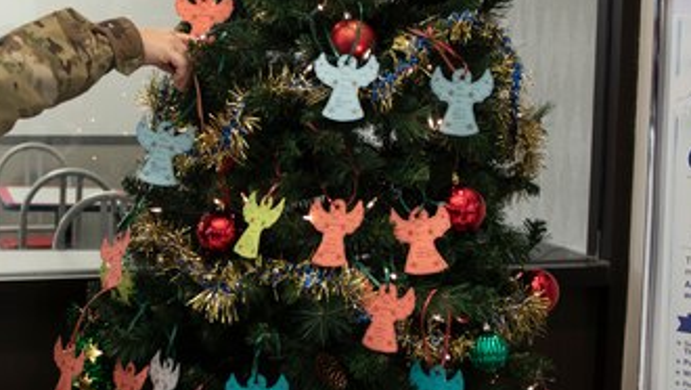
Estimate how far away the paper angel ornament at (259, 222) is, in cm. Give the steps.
Edges: (264, 196), (252, 260)
Real size ≈ 10.1 cm
Apparent size = √((264 − 252)² + (260 − 196)²) = 65 px
Focal length ≈ 1360 px
Distance from the camera = focal length × real size ÷ apparent size = 1360 × 10.1 ÷ 65 = 211.3 cm
